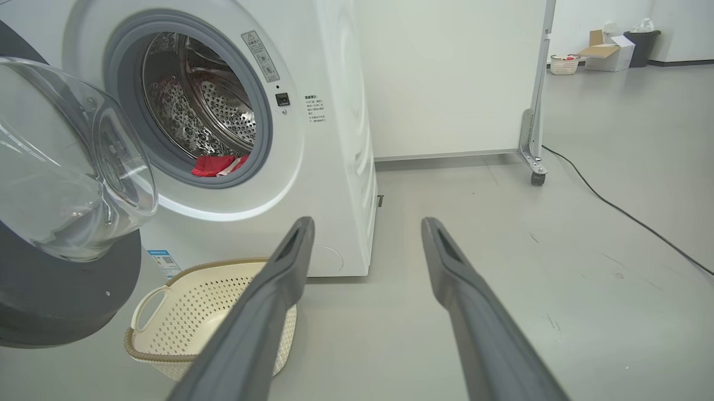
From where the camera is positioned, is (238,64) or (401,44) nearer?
(238,64)

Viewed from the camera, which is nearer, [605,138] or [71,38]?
[71,38]

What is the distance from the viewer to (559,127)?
1.268 meters

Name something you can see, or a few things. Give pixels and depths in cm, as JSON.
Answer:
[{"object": "small basket", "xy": [564, 63], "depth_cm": 206.1}]

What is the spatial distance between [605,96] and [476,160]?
113.4 cm

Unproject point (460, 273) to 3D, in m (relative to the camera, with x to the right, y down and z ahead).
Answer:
(0.031, 0.022, 0.080)

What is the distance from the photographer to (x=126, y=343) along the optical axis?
1.389 ft

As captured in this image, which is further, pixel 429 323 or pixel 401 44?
pixel 401 44

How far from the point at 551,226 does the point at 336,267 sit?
1.903 ft

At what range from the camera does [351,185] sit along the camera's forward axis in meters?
0.521

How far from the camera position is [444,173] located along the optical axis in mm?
1054

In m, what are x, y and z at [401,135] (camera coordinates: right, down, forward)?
(0.173, -0.232, 1.028)

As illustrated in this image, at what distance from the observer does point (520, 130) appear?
95.7 cm

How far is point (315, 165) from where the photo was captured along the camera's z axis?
1.618ft

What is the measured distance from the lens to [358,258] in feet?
1.993

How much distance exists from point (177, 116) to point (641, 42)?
3.041 metres

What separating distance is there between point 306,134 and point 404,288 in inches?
15.68

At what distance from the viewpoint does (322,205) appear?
21.24 inches
